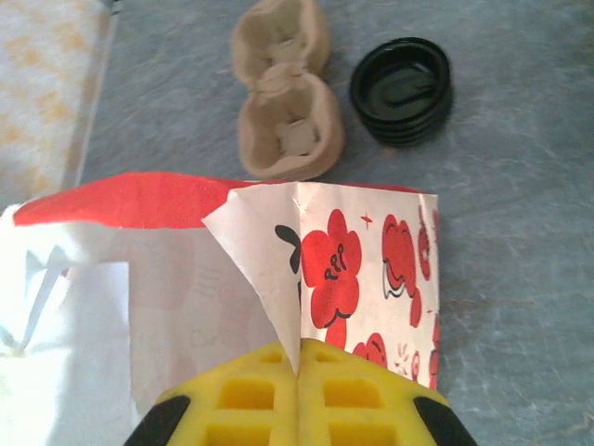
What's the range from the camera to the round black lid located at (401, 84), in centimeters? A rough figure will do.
34cm

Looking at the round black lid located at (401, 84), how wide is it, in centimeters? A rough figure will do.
8cm

